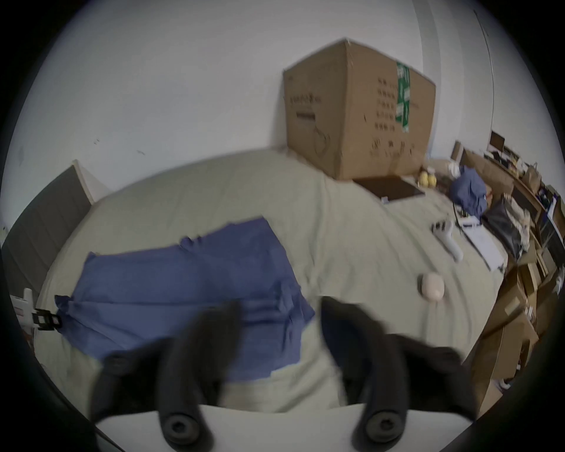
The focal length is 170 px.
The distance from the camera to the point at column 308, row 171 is 61.9 cm.
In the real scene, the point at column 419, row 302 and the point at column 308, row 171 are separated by 55.6 cm, point to point.
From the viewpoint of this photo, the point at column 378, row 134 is 46.1 cm away.
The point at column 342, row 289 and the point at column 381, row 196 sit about 36.3 cm from each other.
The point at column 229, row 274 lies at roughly 27.3 cm from the camera.
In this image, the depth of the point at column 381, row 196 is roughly 46.5 cm.
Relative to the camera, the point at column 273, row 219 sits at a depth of 39.0 cm.
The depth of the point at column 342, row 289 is 24.8 cm.
